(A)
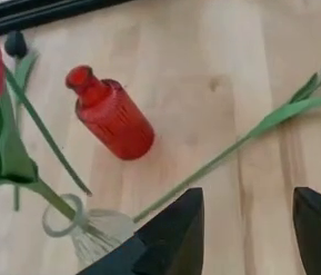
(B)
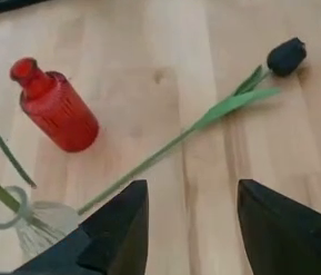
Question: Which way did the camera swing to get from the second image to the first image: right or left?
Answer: Left

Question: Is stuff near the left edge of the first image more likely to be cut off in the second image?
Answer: Yes

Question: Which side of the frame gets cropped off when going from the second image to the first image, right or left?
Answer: Right

